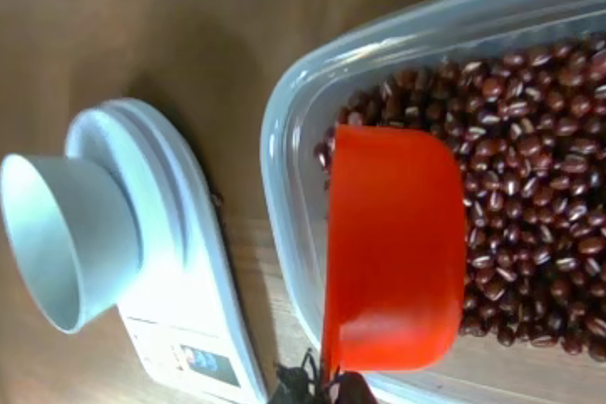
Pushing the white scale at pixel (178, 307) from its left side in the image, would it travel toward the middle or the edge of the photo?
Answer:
The middle
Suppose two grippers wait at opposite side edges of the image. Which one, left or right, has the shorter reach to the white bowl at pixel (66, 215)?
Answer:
Left
